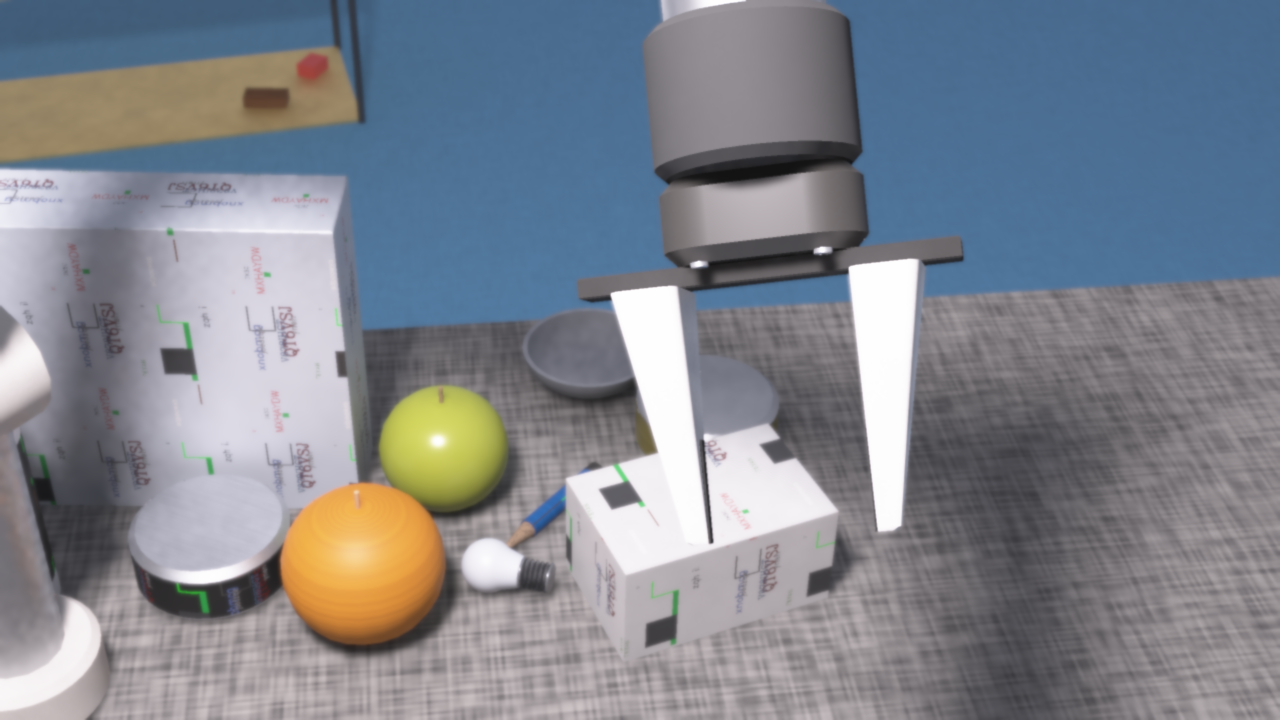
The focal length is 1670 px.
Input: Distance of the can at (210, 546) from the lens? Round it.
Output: 88 centimetres
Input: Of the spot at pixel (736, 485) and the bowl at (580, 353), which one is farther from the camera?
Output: the bowl at (580, 353)
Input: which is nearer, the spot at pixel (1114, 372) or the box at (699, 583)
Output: the box at (699, 583)
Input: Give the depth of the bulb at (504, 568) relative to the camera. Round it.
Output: 89 centimetres
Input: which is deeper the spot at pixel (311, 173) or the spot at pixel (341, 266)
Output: the spot at pixel (311, 173)
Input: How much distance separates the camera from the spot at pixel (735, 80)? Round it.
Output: 44 centimetres
